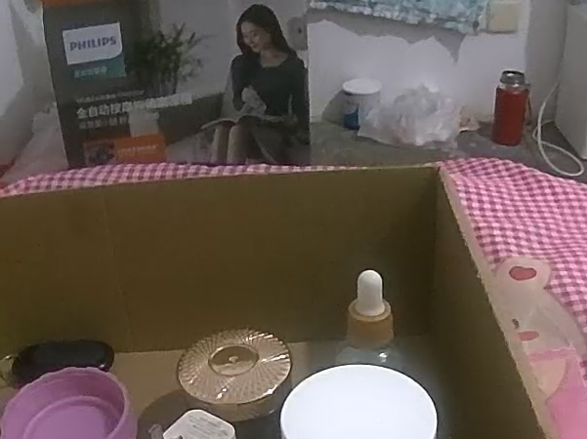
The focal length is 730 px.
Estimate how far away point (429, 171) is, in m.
0.372
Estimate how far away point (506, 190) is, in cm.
56.7
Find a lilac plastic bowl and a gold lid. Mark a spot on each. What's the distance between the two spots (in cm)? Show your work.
Lilac plastic bowl: pixel (67, 430), depth ≈ 35.7 cm
Gold lid: pixel (235, 373), depth ≈ 34.2 cm
Difference in the image plane ≈ 10.0 cm
Depth difference = 35.7 - 34.2 = 1.5 cm
Total distance = √(difference in the image plane² + depth difference²) = √(10.0² + 1.5²) = 10.1 cm
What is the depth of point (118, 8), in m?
1.024
